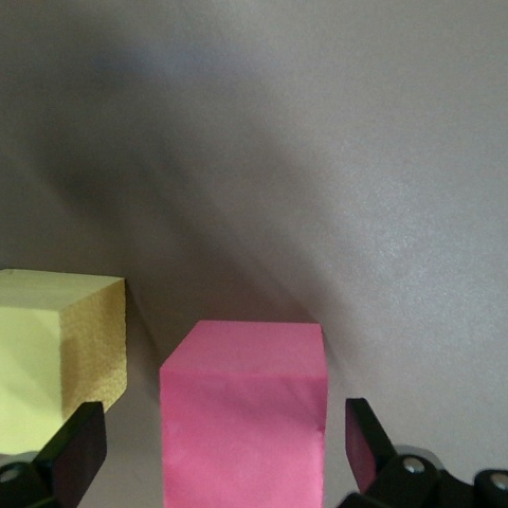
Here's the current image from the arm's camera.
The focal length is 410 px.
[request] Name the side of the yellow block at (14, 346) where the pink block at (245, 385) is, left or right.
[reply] right
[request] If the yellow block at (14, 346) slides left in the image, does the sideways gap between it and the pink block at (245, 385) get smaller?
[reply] no
